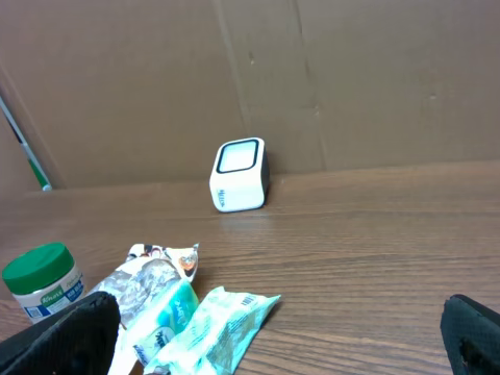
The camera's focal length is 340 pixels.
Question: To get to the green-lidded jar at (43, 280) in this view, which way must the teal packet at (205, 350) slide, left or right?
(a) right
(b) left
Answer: b

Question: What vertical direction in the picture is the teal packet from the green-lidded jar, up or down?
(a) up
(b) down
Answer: b

